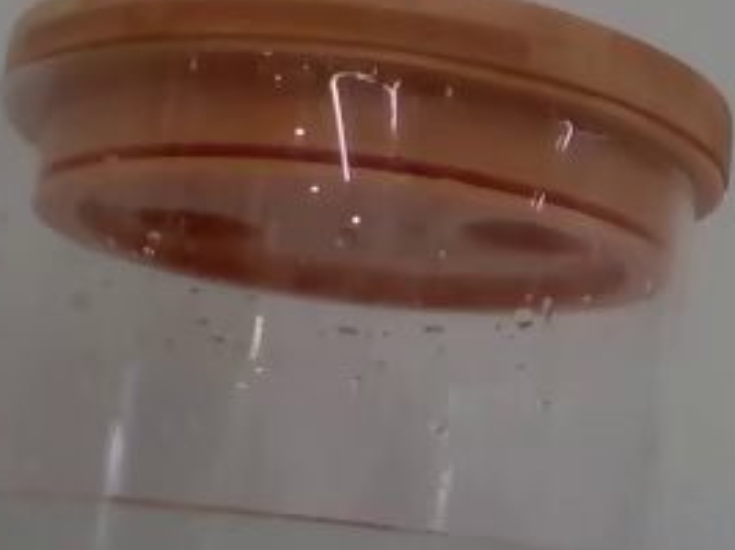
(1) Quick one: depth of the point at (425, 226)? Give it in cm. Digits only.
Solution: 29.0
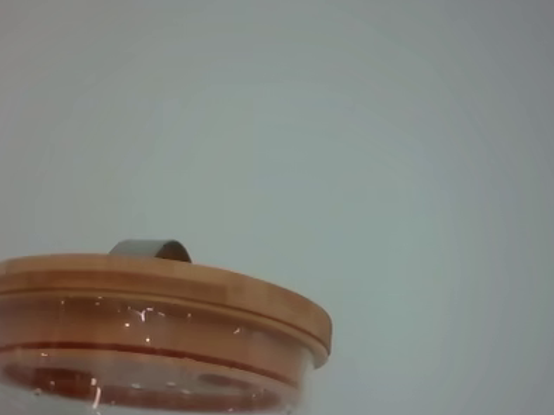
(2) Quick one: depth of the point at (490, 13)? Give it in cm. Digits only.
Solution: 64.2
